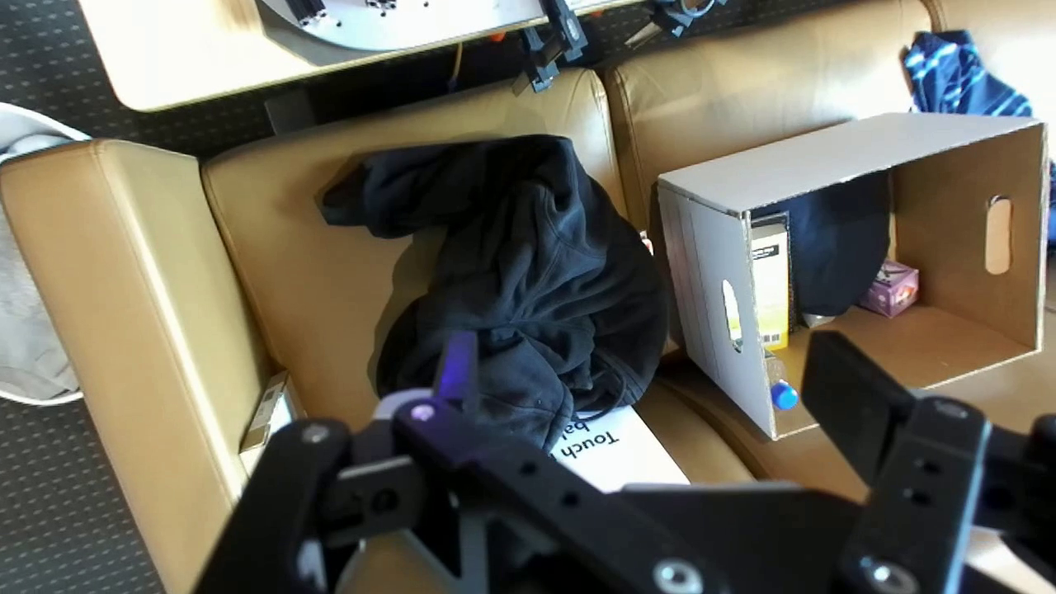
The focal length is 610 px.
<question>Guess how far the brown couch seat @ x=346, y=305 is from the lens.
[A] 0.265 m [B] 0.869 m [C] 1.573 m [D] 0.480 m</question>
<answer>[B] 0.869 m</answer>
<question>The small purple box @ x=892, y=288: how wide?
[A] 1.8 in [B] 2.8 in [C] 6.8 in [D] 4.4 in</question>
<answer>[B] 2.8 in</answer>
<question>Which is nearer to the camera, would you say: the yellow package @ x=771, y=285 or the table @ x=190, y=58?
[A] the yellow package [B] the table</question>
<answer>[B] the table</answer>
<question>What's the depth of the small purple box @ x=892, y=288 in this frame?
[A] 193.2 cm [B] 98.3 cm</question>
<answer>[B] 98.3 cm</answer>
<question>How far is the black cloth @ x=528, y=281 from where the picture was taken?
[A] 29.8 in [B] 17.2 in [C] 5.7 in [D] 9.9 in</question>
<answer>[A] 29.8 in</answer>
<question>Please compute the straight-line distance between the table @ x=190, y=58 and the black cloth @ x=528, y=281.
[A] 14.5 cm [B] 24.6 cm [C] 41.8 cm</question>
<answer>[C] 41.8 cm</answer>
